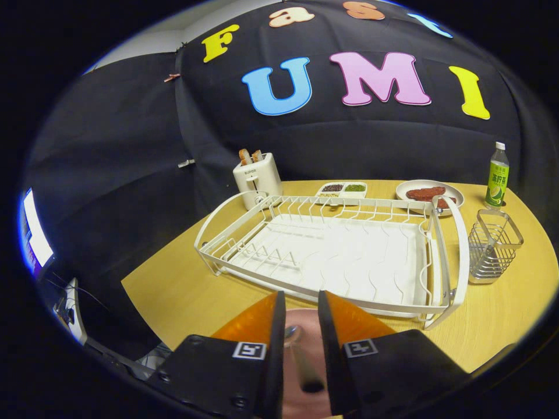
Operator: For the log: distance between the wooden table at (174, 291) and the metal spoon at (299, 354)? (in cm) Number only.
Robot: 31.6
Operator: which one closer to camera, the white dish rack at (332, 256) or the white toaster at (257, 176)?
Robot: white dish rack
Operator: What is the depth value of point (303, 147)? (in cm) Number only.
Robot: 74.2
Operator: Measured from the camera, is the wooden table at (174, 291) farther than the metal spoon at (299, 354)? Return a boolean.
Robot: True
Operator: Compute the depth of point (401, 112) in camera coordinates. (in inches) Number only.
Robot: 19.4
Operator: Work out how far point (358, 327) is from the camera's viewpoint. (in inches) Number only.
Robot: 3.0
